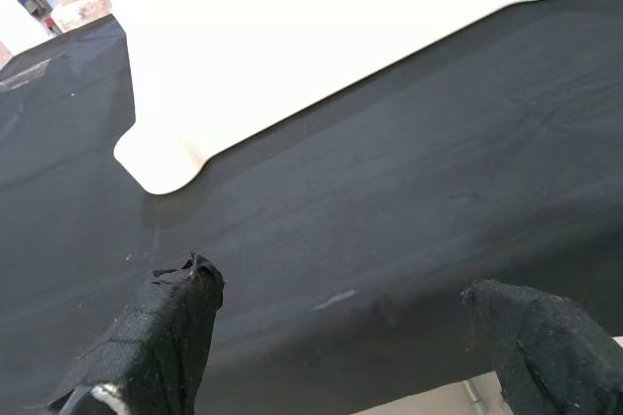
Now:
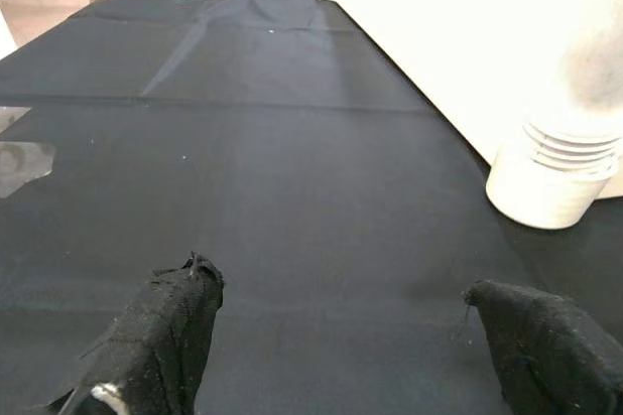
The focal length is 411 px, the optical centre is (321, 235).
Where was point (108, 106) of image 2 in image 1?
out of view
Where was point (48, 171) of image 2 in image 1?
out of view
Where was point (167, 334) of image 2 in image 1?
on the gripper
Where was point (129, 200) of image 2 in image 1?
out of view
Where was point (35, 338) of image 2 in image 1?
out of view
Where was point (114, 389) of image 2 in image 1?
on the gripper
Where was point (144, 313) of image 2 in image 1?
on the gripper
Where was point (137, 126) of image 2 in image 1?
out of view
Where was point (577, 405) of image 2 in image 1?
on the gripper
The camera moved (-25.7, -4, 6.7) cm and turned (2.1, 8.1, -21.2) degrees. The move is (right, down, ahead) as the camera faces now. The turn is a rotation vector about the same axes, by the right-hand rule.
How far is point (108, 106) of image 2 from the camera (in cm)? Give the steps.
Match in image 1: out of view, so can't triangulate
Depth ≈ 36.4 cm
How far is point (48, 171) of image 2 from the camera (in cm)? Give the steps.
Match in image 1: out of view, so can't triangulate
Depth ≈ 28.6 cm
